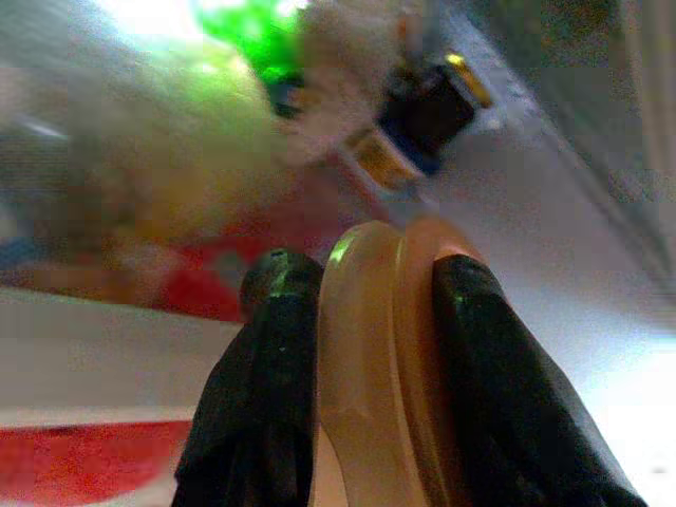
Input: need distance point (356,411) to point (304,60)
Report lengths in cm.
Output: Estimated: 28.1 cm.
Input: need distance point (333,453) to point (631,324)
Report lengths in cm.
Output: Estimated: 32.7 cm.
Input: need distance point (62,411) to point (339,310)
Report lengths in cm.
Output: Estimated: 8.0 cm.
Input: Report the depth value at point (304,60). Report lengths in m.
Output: Depth: 0.299 m.
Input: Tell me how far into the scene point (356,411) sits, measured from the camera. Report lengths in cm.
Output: Close to 7.0 cm.
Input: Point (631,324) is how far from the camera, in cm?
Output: 31.7 cm or so.
